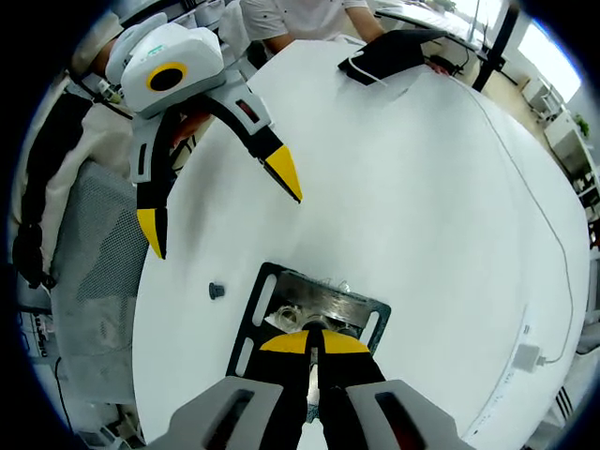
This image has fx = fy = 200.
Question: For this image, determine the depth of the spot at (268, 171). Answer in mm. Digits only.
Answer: 154

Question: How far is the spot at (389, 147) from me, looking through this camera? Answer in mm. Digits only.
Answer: 221

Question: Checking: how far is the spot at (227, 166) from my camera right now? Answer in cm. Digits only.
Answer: 23.2

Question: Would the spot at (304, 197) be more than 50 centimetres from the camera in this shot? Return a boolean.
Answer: false

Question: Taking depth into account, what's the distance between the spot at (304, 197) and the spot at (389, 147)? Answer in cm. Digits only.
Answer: 12.8

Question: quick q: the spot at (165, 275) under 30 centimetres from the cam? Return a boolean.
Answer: true

